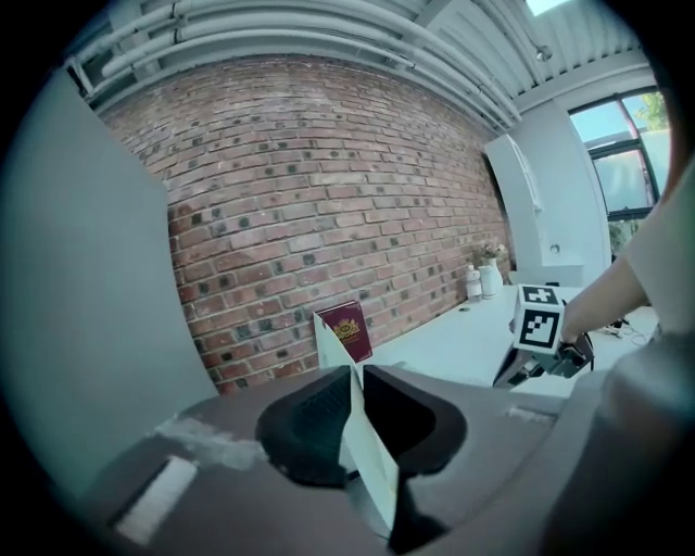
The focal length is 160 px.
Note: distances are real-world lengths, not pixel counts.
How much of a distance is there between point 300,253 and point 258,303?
0.696 ft

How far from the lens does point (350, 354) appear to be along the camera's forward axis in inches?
21.28

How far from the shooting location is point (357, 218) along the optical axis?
0.599m

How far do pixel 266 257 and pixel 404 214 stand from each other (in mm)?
586

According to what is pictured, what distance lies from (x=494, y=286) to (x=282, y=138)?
1193 mm

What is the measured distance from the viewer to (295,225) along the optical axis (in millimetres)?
518

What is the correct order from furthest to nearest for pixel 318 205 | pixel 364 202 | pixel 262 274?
pixel 364 202
pixel 318 205
pixel 262 274

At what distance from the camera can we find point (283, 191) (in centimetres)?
50.0

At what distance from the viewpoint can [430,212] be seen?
2.424 feet

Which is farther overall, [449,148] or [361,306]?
[449,148]

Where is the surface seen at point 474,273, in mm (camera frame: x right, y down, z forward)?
(621, -45, 723)

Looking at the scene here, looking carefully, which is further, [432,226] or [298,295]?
[432,226]

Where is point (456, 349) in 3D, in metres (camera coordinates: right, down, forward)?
(0.342, 0.220, 0.461)

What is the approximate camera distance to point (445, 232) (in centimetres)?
78.0

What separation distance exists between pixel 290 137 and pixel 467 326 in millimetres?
1025

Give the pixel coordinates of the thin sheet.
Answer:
[369,456]

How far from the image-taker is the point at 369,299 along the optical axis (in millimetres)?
621

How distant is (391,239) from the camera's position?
0.654m
